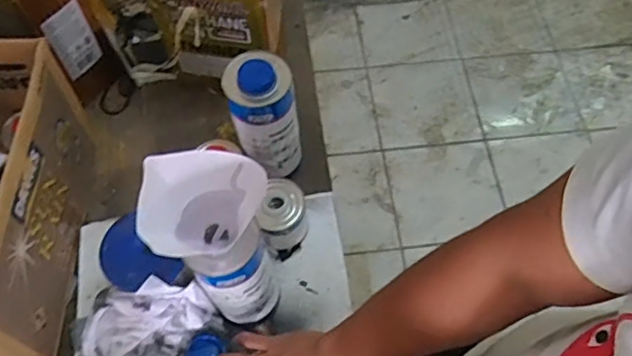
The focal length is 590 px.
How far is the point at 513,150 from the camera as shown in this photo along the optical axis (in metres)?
1.69

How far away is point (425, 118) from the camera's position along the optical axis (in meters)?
1.73

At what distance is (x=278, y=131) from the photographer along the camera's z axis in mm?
752

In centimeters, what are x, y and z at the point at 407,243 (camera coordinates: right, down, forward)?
(24.0, 17.1, 153.3)

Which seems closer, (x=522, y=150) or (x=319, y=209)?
(x=319, y=209)

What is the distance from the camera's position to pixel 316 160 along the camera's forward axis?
2.849 feet

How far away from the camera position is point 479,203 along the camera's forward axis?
5.155 ft

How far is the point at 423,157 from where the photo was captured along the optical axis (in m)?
1.66

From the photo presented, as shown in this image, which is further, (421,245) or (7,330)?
(421,245)

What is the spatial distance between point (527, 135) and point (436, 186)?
0.34m

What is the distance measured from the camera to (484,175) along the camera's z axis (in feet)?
5.35

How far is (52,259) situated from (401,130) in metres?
1.15

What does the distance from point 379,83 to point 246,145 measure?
1097 mm

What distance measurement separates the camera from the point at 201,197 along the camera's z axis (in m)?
0.57

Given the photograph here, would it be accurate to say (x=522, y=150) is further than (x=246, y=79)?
Yes

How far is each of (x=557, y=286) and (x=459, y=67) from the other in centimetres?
153.9

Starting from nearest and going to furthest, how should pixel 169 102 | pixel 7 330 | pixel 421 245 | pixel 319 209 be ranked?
pixel 7 330 → pixel 319 209 → pixel 169 102 → pixel 421 245

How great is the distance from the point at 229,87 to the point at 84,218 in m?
0.30

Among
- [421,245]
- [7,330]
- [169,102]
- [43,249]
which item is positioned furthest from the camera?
[421,245]

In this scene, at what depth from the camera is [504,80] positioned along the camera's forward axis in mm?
1807

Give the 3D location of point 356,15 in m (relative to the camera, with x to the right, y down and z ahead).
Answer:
(0.135, -0.546, 1.977)

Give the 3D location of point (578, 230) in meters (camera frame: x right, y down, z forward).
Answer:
(0.157, 0.032, 0.352)

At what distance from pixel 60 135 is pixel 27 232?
5.75 inches
